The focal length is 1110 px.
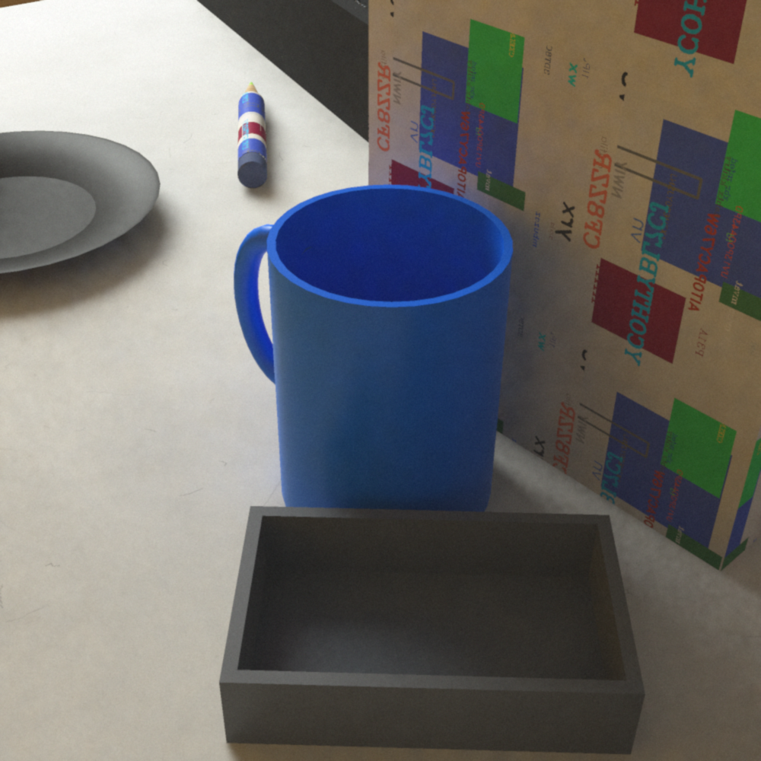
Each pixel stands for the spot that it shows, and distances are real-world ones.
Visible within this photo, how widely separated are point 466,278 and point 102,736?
0.205 m

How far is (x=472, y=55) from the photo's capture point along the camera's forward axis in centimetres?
39.2

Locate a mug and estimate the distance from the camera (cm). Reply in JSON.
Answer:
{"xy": [382, 364], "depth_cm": 35.8}

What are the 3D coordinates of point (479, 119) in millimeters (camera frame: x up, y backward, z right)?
(95, -402, 36)

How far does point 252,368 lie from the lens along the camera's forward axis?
1.658 feet

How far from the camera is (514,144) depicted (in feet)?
1.295

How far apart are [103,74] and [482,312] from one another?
52.6 cm

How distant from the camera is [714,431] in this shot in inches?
14.96

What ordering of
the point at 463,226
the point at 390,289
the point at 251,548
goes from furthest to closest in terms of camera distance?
the point at 390,289, the point at 463,226, the point at 251,548

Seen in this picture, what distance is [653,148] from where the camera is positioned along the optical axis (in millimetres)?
351

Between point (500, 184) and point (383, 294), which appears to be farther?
point (383, 294)

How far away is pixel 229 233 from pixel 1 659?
0.296m

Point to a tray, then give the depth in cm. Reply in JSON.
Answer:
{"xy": [431, 625], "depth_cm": 38.1}

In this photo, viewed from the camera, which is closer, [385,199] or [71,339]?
[385,199]

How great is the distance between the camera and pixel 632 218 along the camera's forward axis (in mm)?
368

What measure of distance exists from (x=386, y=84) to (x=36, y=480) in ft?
0.688

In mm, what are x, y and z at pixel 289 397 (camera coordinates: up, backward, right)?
(-6, -390, -32)

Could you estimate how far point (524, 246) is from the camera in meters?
0.412

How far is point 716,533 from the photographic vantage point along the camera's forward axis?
15.70 inches
